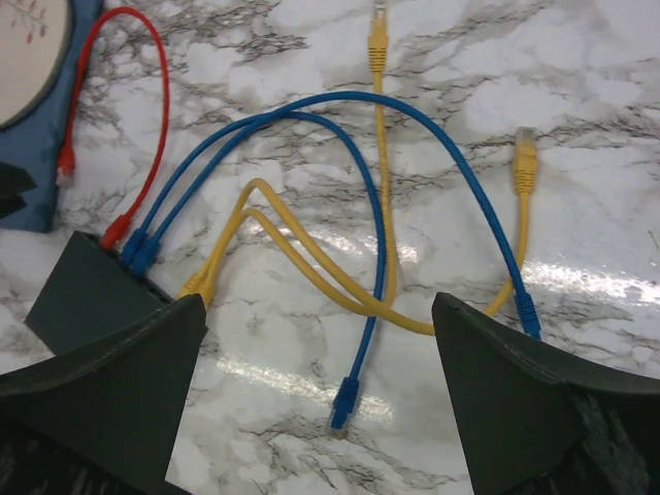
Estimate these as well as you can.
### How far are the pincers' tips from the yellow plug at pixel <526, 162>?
roughly 7.5 inches

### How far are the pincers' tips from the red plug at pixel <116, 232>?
roughly 11.2 inches

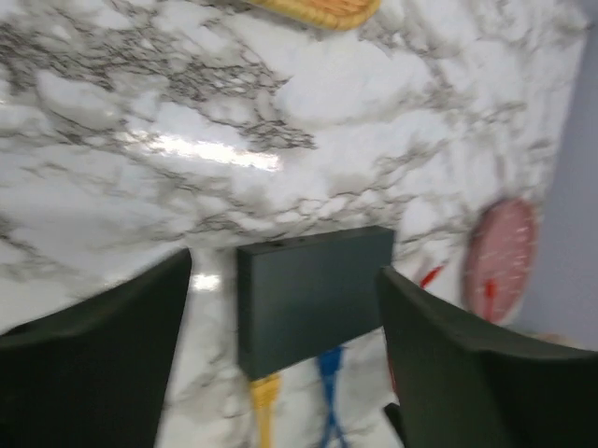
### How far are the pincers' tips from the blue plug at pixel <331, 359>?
roughly 8.6 inches

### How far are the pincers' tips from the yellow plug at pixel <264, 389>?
roughly 7.1 inches

